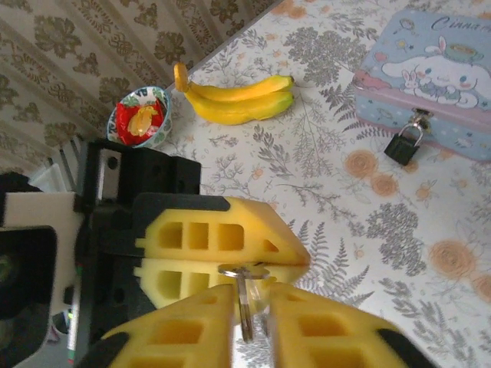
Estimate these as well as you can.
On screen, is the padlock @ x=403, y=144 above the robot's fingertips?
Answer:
yes
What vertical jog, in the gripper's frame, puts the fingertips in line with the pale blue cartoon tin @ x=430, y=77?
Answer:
40 mm up
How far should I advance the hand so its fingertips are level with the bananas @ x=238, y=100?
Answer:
413 mm
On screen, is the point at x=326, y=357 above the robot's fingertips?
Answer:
no
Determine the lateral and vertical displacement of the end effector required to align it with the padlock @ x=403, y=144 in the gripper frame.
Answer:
187 mm right, 36 mm down
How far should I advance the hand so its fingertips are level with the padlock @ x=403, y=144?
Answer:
272 mm
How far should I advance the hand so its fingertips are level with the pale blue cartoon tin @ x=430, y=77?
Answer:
275 mm
